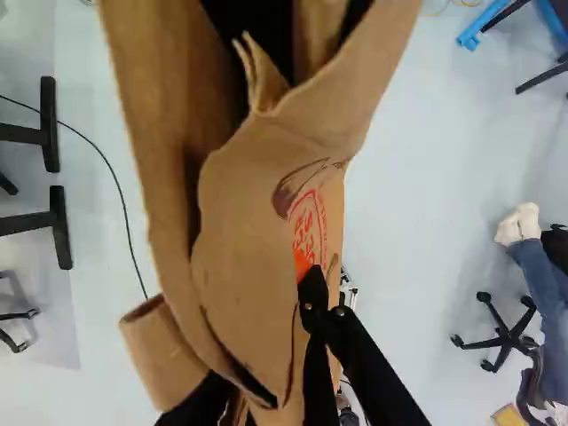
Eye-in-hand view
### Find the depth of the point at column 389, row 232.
approximately 1.41 m

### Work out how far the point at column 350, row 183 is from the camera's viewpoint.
approximately 1.35 m

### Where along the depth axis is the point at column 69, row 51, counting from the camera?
approximately 1.22 m

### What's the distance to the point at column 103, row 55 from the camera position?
approximately 1.21 m

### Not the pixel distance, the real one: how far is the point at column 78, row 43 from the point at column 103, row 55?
approximately 0.19 m

